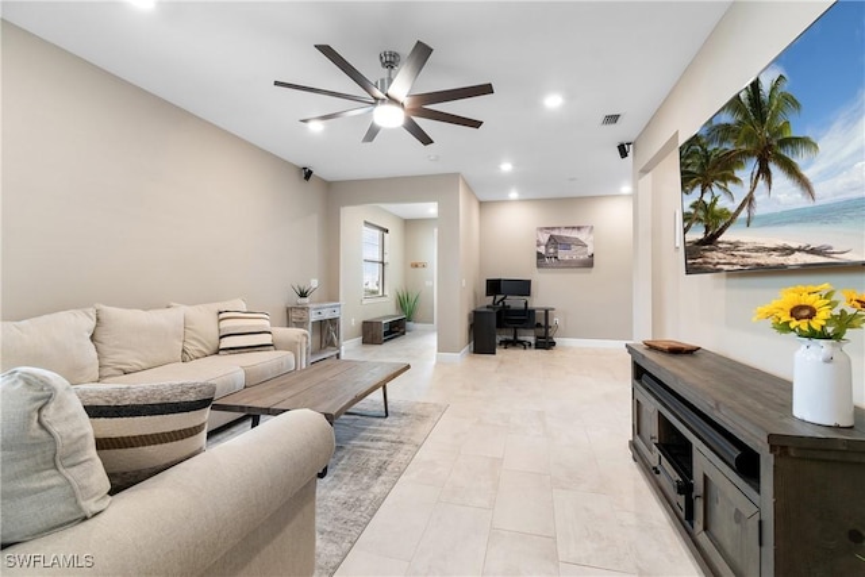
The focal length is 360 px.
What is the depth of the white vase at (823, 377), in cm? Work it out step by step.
Edge pixels: (823, 339), (823, 425)
Actual size ≈ 25.0 cm
Size in the image = 425 - 339 = 86 px
Depth = focal length × actual size / size in the image = 360 × 25.0 / 86 = 104.7 cm
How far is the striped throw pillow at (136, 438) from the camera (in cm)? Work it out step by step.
Edge pixels: (74, 388), (216, 388)
Actual size ≈ 32.9 cm
Size in the image = 216 - 74 = 142 px
Depth = focal length × actual size / size in the image = 360 × 32.9 / 142 = 83.4 cm
